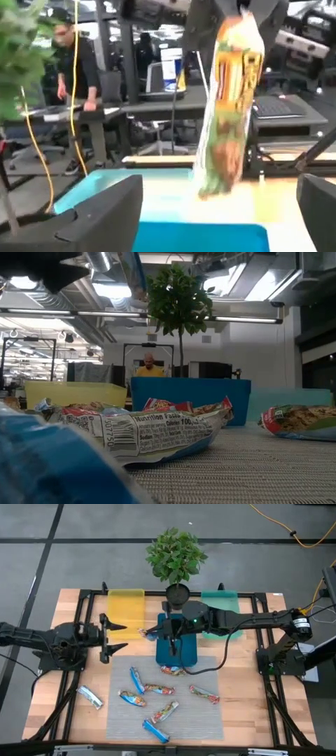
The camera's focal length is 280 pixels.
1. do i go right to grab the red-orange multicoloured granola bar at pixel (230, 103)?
yes
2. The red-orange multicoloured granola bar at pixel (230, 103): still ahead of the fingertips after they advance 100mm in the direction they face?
no
